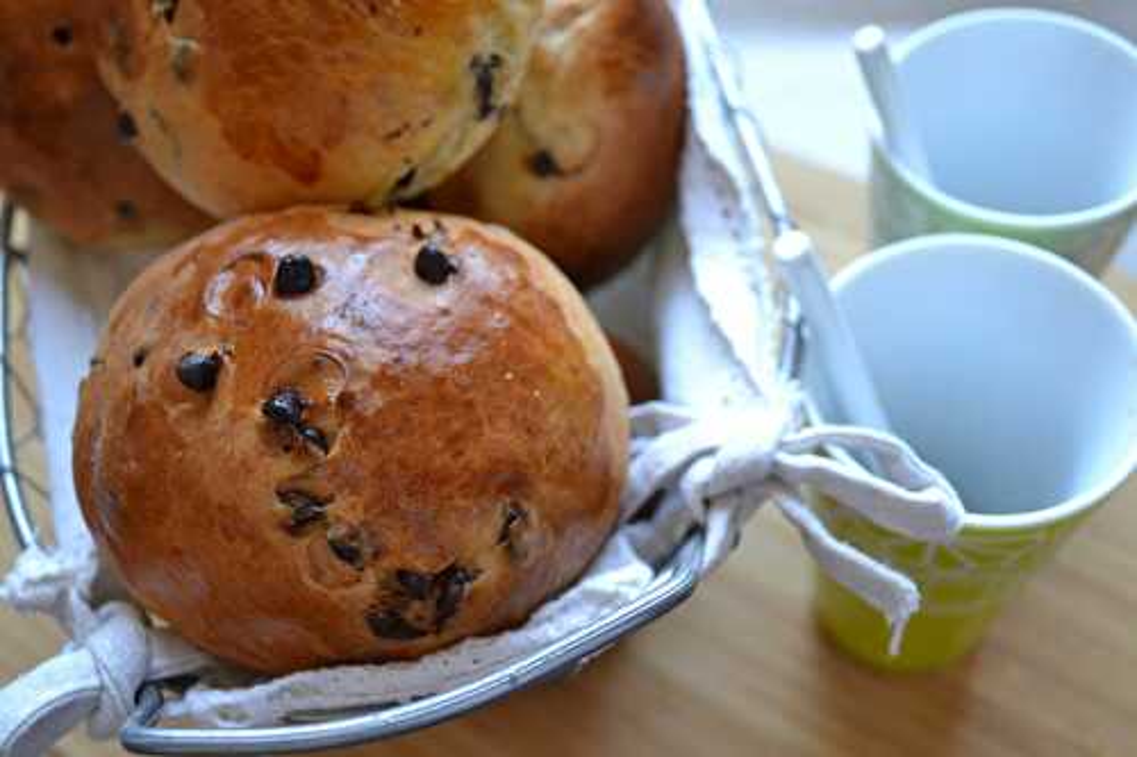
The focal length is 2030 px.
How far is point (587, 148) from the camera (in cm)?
40.6
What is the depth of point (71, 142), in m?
0.412
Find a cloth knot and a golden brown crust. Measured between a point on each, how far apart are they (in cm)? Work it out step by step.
Cloth knot: pixel (776, 471), depth ≈ 37.1 cm
Golden brown crust: pixel (394, 421), depth ≈ 34.7 cm
Offset in the image plane ≈ 6.8 cm
Depth offset = 37.1 - 34.7 = 2.4 cm
Distance = sqrt(offset in the image plane^2 + depth offset^2) = sqrt(6.8^2 + 2.4^2) = 7.2 cm
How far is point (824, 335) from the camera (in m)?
0.389
